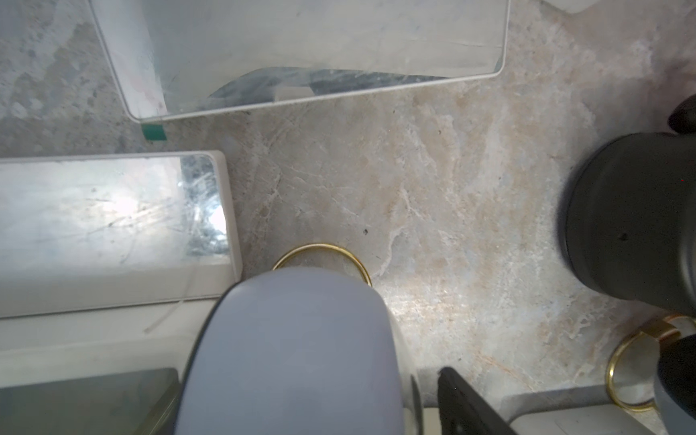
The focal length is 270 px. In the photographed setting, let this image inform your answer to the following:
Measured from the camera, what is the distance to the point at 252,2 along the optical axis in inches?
3.90

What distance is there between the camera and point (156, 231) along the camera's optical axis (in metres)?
0.106

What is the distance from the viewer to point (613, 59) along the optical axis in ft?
0.490

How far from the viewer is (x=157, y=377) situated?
3.58 inches

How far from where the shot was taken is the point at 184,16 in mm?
97

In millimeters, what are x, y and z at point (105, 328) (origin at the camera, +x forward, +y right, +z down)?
(97, -90, 39)

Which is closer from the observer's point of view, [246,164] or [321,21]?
[321,21]

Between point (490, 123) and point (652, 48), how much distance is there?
0.098 m

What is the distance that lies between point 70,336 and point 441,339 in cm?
16.8

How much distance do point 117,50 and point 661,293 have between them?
24.2cm

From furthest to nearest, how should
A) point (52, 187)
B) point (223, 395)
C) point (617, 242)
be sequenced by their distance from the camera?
1. point (617, 242)
2. point (52, 187)
3. point (223, 395)

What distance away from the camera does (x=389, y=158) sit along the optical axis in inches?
5.45

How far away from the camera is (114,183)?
0.098 metres

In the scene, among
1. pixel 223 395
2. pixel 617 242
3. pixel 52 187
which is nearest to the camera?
pixel 223 395

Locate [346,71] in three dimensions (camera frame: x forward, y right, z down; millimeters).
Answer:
(110, -1, -55)

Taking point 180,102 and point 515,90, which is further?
point 515,90

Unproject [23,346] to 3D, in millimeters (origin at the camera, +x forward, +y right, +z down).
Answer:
(86, -107, 40)

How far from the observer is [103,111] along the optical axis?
0.117 meters

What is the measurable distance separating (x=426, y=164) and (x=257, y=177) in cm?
8.6

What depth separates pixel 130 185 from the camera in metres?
0.100

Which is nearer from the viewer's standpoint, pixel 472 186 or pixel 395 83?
pixel 395 83

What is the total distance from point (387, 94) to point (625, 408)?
250 mm

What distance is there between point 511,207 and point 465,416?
113 millimetres
